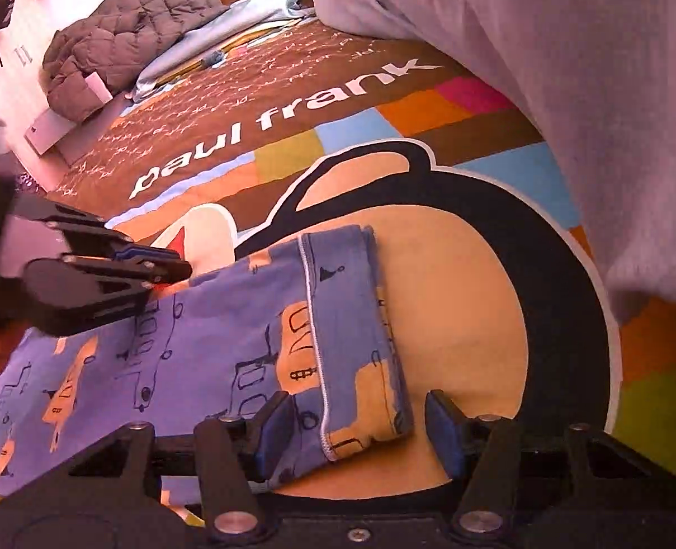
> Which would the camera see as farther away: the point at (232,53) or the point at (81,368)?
The point at (232,53) is farther.
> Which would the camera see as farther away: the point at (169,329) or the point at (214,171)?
The point at (214,171) is farther.
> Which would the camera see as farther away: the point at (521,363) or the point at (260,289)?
The point at (260,289) is farther.
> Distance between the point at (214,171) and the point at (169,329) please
My estimate is 0.228 m.
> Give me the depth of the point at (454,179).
I'd say 0.237 m.
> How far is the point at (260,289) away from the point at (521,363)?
About 0.132 m, straight-line.
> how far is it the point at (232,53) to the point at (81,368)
I'd say 1.194 m.
